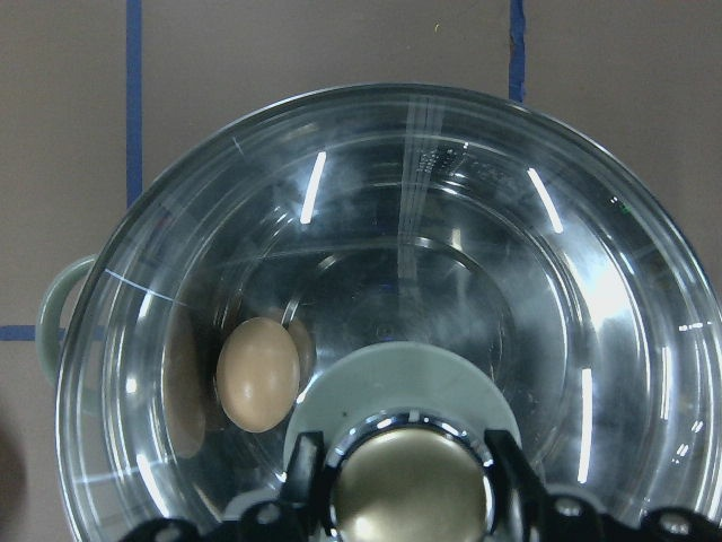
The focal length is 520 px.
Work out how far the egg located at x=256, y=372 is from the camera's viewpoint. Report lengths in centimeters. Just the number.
26.0
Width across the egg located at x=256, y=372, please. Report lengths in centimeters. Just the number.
4.1
